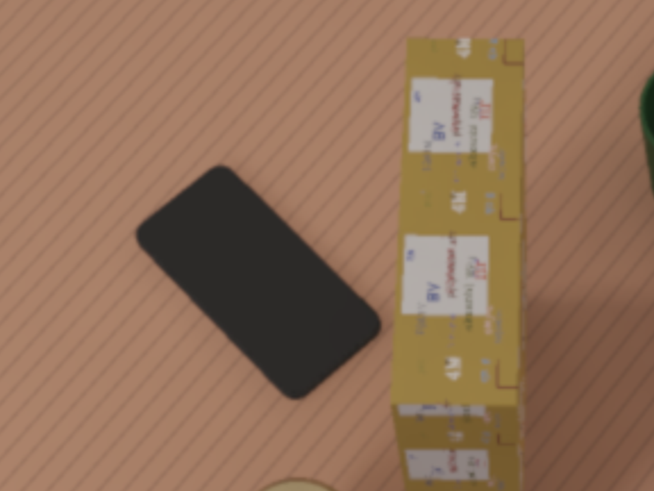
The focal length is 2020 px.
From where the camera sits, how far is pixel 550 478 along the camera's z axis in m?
1.181

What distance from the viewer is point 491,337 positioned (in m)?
0.903

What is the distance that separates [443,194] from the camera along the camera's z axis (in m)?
0.937

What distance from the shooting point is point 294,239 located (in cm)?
125.8

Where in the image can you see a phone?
[260,283]

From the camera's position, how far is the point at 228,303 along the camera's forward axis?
4.076ft

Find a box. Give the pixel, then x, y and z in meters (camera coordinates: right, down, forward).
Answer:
(462,314), at (0.061, 0.031, 0.909)
